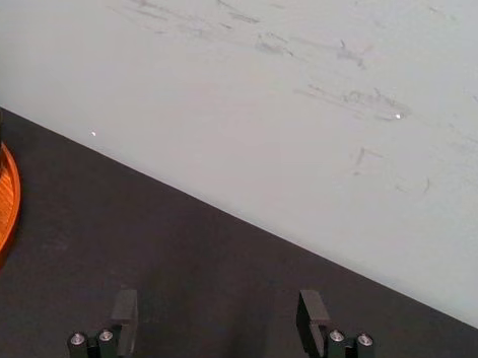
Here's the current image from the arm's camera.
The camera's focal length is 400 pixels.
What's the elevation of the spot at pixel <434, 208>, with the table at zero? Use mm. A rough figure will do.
about 96 millimeters
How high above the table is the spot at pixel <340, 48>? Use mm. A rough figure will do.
about 190 millimeters
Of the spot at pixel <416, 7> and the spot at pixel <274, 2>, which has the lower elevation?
the spot at pixel <274, 2>
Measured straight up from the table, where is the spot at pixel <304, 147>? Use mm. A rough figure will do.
about 100 millimeters
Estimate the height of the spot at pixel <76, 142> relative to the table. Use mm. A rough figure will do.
about 0 millimeters
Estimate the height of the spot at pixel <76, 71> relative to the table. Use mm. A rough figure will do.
about 77 millimeters
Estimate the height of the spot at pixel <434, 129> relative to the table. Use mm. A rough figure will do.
about 160 millimeters
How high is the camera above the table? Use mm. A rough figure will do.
about 242 millimeters
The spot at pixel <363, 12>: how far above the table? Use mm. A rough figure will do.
about 220 millimeters
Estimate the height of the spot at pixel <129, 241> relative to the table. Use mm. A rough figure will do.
about 0 millimeters
